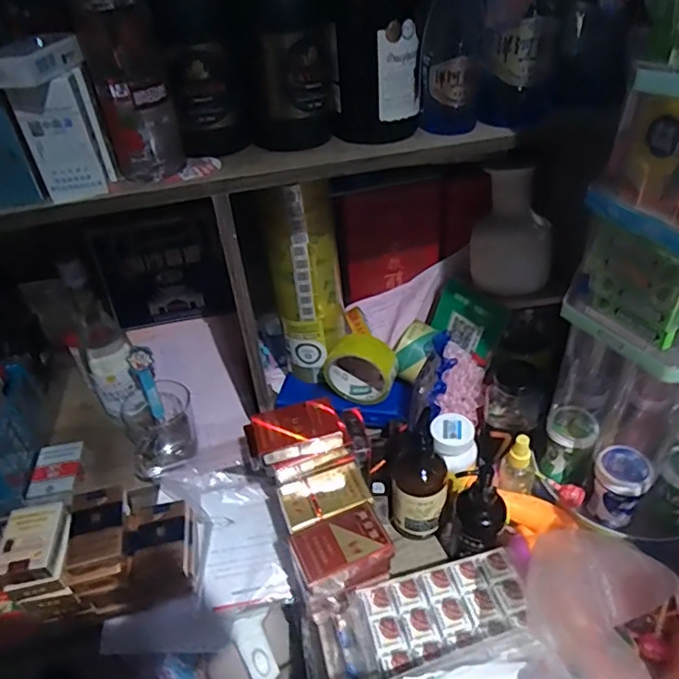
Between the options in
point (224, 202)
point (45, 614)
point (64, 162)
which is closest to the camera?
point (64, 162)

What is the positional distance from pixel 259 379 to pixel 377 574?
255mm

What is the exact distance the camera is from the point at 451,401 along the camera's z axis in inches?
26.66

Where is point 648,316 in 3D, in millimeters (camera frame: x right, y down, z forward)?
(253, -19, 455)

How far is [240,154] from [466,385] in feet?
1.23

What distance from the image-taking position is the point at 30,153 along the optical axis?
453mm

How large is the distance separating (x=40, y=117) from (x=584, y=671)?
0.64 meters

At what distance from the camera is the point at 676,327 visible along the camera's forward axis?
1.463 ft

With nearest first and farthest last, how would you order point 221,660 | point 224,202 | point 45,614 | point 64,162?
1. point 64,162
2. point 224,202
3. point 45,614
4. point 221,660

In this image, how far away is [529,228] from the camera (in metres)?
0.70

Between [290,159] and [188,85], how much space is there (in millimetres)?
109

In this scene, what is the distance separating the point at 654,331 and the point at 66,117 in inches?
20.07

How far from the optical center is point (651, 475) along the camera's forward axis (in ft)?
1.87

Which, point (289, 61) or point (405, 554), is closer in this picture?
point (289, 61)

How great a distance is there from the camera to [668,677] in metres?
0.52

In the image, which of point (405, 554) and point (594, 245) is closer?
point (594, 245)

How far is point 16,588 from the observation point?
0.55m

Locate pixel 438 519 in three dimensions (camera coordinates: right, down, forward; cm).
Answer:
(11.1, 20.3, 62.7)

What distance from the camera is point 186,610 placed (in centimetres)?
57.9

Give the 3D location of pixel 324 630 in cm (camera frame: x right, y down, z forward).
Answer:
(-1.6, 29.8, 57.1)

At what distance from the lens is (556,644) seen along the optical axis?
48.7 cm

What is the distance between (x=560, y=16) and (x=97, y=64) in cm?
41.1

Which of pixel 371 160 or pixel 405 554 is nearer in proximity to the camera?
pixel 371 160
